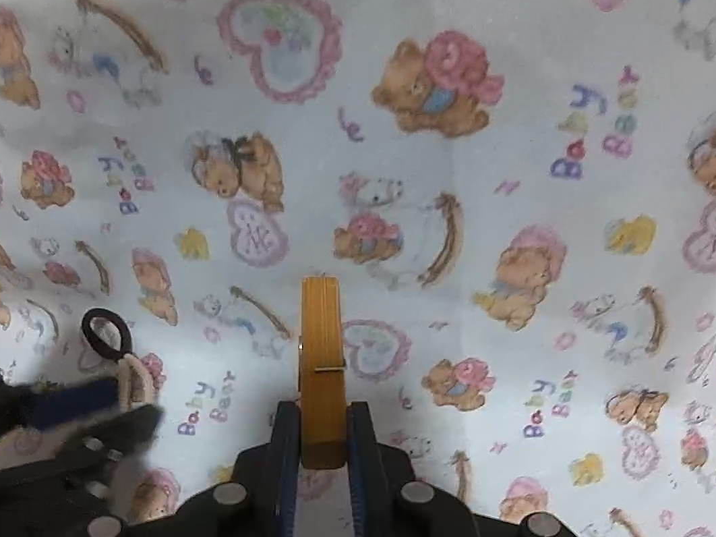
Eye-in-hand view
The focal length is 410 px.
Planning a pinch grasp on the wooden clothespin @ <322, 371>: how wide is it (m)? Digits only.
0.014
From this vantage point, how far off is the wooden clothespin @ <322, 371> (m)? Digits only.
0.125
